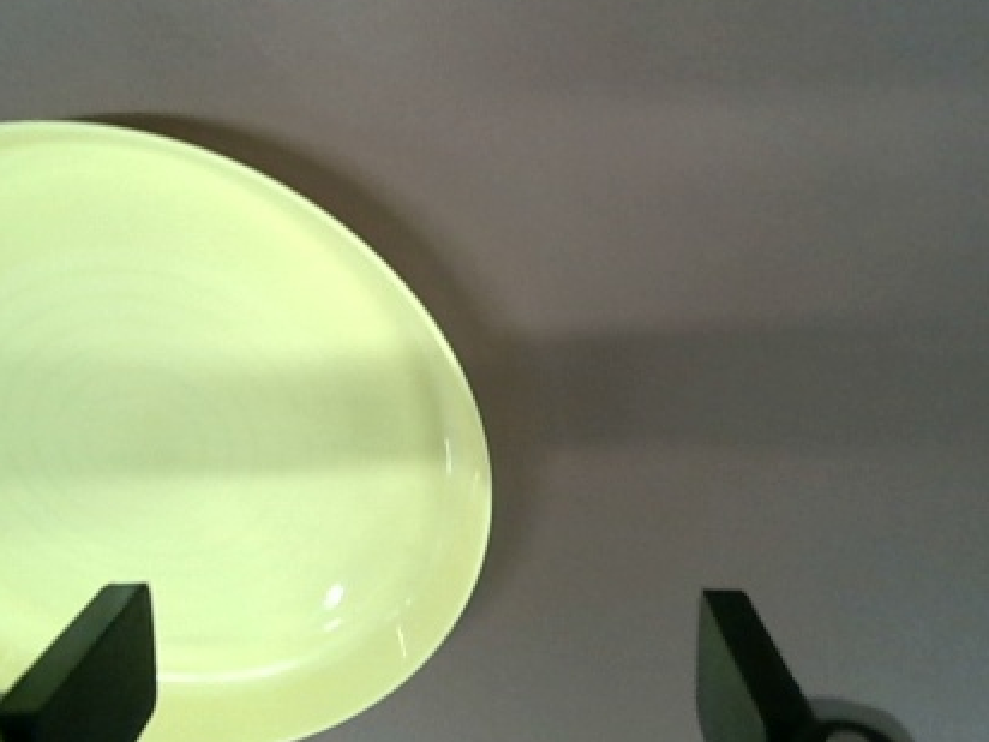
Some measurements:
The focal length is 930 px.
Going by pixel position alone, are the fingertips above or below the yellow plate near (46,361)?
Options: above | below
below
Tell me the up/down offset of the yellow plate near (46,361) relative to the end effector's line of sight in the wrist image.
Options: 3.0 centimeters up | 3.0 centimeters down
3.0 centimeters up
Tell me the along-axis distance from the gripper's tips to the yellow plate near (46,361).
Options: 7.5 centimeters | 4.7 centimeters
7.5 centimeters
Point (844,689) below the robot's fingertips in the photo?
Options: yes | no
yes
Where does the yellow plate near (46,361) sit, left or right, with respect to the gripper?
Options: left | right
left
